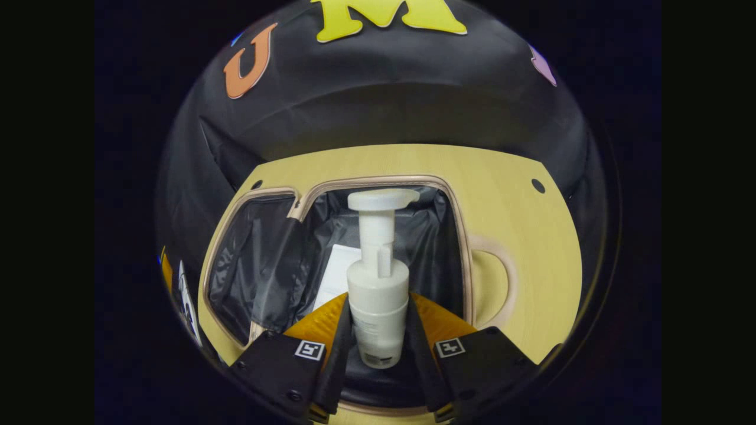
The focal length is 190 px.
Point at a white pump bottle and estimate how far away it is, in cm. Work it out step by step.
Position in the image: (379, 273)
Edge pixels: (347, 278), (407, 279)
Span in the image = √((407 − 347)² + (279 − 278)²) = 60 px
Real span ≈ 3.3 cm
Depth = focal length × real span / span in the image = 190 × 3.3 / 60 = 10.4 cm
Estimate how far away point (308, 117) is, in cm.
45.0
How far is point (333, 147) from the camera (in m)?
0.552
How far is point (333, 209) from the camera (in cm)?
31.8
